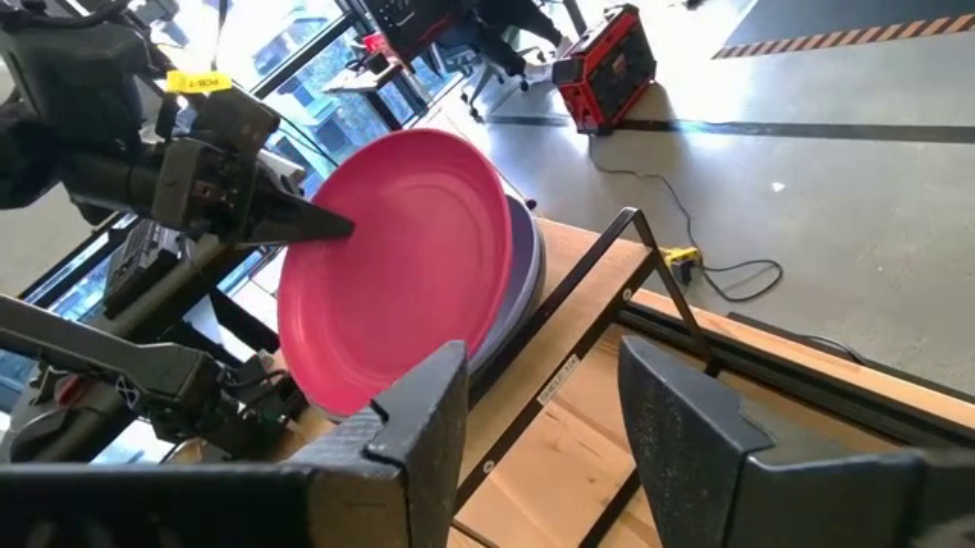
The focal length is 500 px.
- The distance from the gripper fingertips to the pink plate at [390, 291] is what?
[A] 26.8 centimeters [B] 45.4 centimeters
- [A]
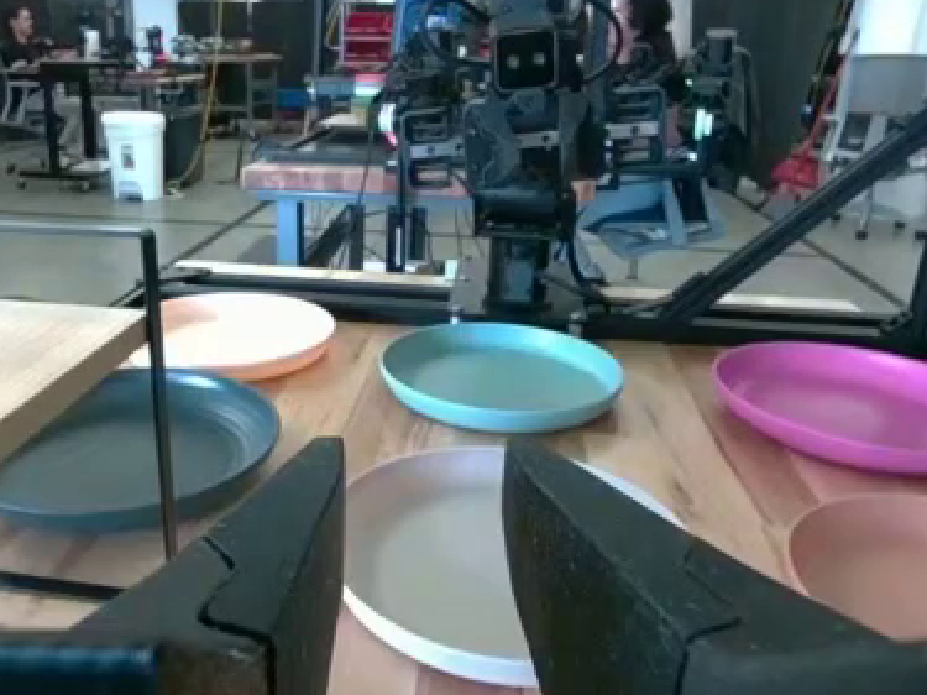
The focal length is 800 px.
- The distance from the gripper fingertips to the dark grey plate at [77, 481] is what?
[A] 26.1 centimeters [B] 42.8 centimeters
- [B]
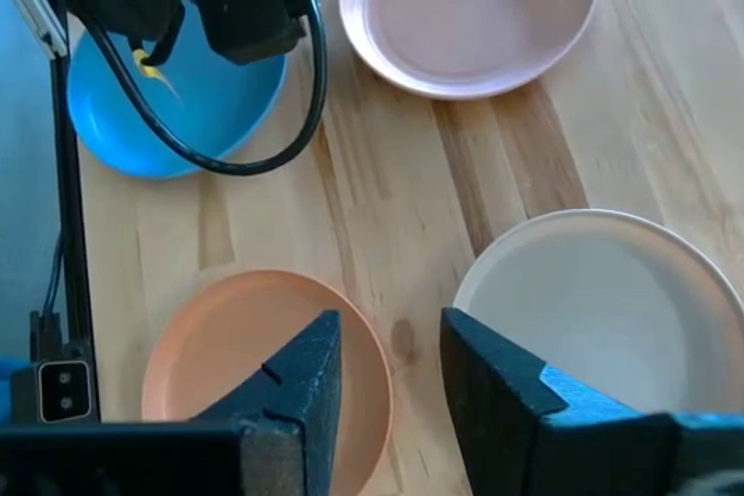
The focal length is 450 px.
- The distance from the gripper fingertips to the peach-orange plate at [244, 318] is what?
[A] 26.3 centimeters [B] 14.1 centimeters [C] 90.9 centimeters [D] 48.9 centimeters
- [A]
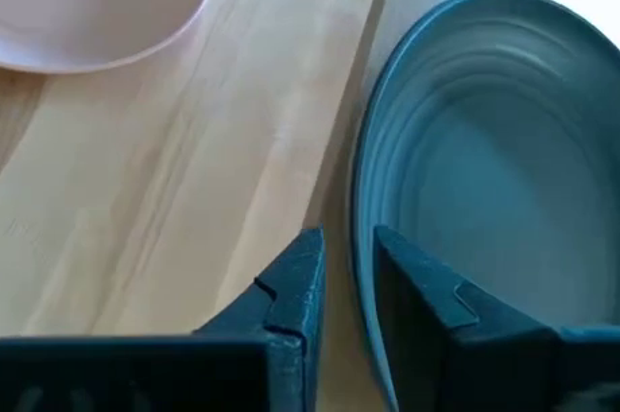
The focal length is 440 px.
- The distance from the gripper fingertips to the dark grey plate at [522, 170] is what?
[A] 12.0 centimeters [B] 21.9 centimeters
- [A]
